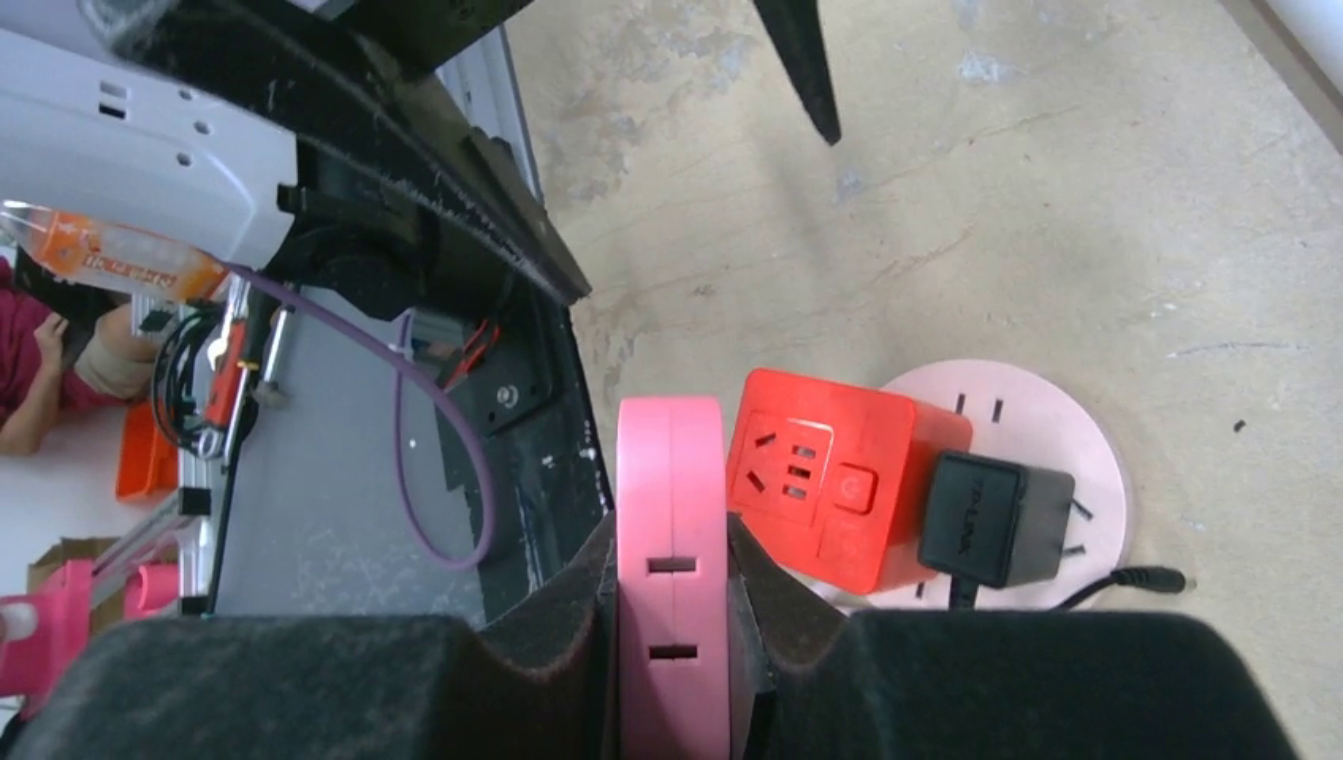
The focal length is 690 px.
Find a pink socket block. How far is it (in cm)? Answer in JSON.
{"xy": [672, 507], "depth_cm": 10.2}
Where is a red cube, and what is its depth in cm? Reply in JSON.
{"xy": [824, 483], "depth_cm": 20.7}
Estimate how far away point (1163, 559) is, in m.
0.23
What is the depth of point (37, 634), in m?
0.76
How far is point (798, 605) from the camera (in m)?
0.09
